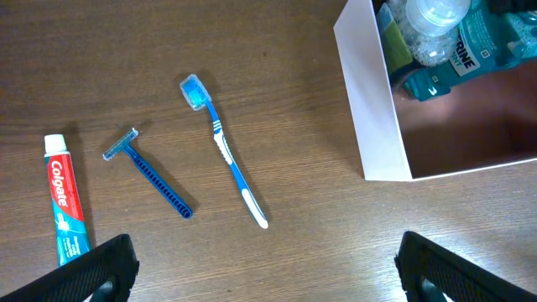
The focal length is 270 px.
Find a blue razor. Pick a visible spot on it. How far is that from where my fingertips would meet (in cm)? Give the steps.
Where the fingertips would meet: pixel (267, 247), depth ~ 9.5 cm
Blue razor: pixel (122, 146), depth ~ 29.6 cm
Forward = object depth - fingertip depth = 29.6 - 9.5 = 20.1 cm
Right of the fingertips ~ -16.0 cm
Down from the fingertips ~ -3.9 cm
Distance = sqrt(forward**2 + right**2 + down**2) = sqrt(20.1**2 + (-16.0)**2 + (-3.9)**2) = 26.0 cm
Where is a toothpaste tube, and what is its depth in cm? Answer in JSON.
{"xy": [71, 233], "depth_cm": 28.1}
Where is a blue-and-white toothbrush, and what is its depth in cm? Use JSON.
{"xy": [195, 91], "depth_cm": 30.2}
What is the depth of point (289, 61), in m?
0.327
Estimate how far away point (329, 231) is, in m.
0.310
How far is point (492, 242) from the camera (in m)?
0.319
